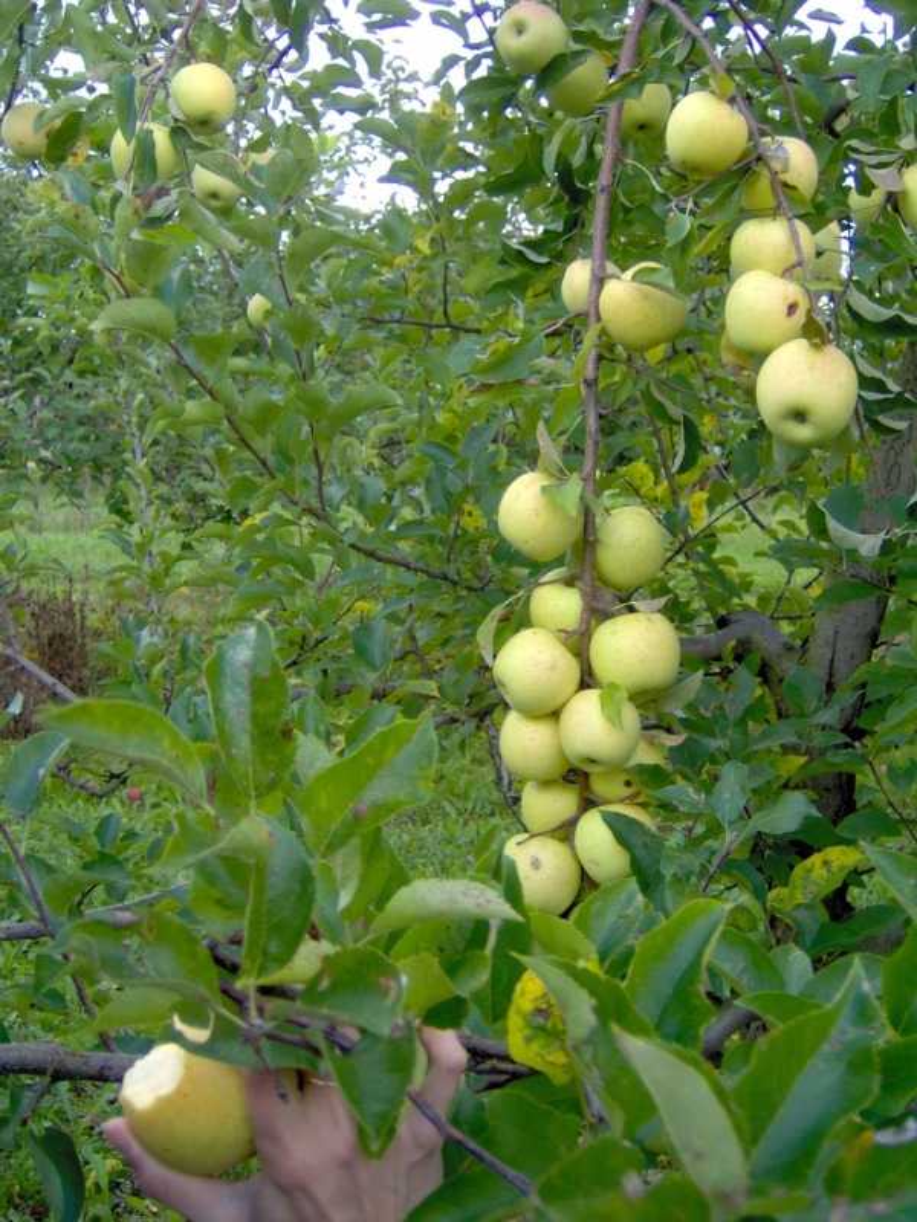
The longest measurement of the cluster of yellow apple at pixel <569, 709> is around 33.7 centimetres.
The span of the green leaf at pixel <809, 1083> from edge to edge is 5.0 centimetres.
Out of the green leaf at pixel <809, 1083> and the yellow-green apple at pixel <188, 1111>, the one further from the camera is the yellow-green apple.
The longest measurement of the green leaf at pixel <809, 1083> is around 9.6 centimetres.
